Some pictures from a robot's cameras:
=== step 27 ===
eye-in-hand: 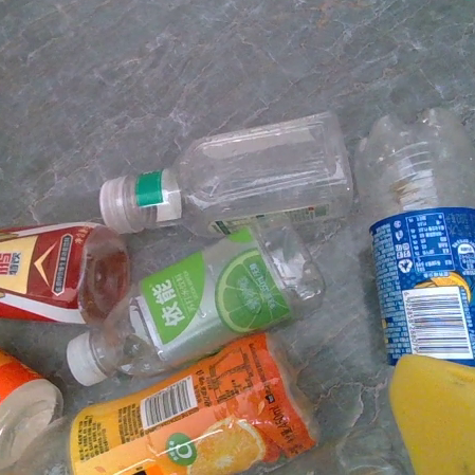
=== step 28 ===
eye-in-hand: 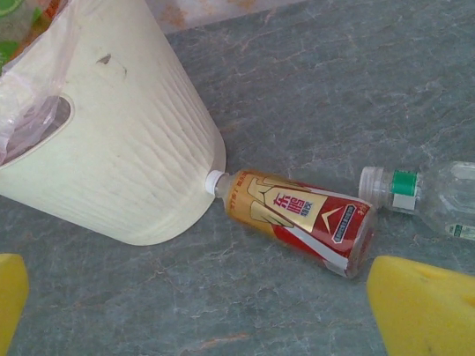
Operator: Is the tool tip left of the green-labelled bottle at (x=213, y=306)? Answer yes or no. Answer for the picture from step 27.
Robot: Yes.
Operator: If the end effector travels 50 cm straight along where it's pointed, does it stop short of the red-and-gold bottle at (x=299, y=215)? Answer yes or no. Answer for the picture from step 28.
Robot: No.
